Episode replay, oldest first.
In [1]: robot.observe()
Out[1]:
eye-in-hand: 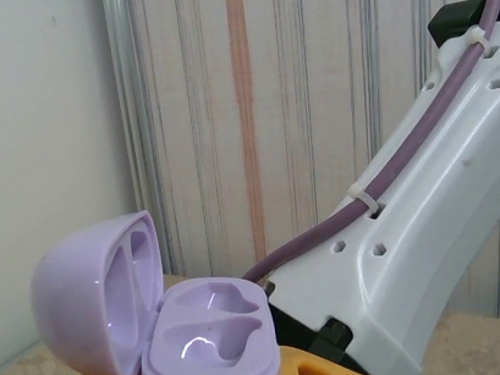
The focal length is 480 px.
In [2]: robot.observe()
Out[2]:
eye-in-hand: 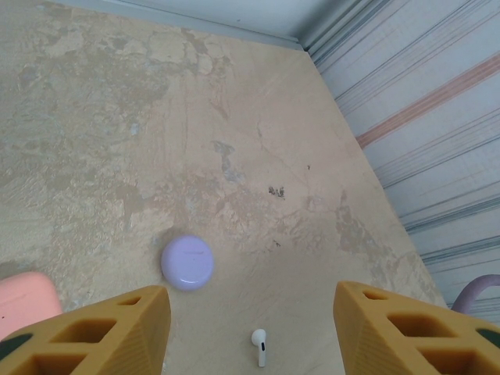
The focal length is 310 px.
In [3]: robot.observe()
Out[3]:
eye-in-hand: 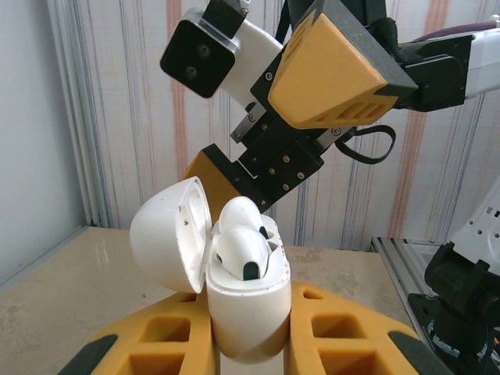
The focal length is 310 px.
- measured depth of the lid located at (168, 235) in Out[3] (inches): 2.7
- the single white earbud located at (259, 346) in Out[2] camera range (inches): 11.4
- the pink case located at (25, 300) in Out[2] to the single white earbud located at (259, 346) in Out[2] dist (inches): 7.8
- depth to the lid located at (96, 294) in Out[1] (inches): 2.6
